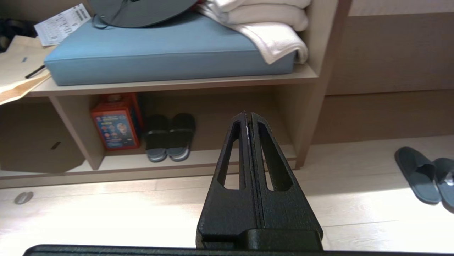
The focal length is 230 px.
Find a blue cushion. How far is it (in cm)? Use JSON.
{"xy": [188, 48], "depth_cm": 65.4}
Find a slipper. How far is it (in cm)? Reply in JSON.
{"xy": [416, 166], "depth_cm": 91.7}
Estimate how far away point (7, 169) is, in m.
0.90
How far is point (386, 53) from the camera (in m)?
1.23
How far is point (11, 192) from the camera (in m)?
0.90
